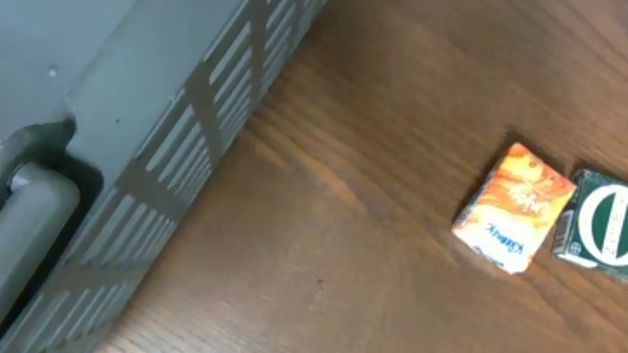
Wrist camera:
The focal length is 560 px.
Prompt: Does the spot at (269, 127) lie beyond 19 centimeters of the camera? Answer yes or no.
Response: Yes.

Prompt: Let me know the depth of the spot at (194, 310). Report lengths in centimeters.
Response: The depth is 36.6 centimeters.

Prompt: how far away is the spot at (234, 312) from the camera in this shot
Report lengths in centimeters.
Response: Close to 36.6 centimeters.

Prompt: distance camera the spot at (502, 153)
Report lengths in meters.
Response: It's roughly 0.397 meters from the lens.

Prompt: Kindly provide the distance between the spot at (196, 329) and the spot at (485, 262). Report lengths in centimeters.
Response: ~19.9 centimeters

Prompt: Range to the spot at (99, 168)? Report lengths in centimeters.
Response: The spot at (99, 168) sits about 18.0 centimeters away.

